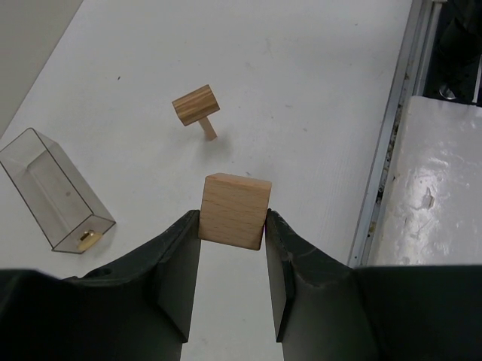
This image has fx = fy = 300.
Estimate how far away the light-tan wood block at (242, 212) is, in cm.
13.6
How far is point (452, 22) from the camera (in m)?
0.443
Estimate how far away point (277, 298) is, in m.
0.094
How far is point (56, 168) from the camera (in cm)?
55.2
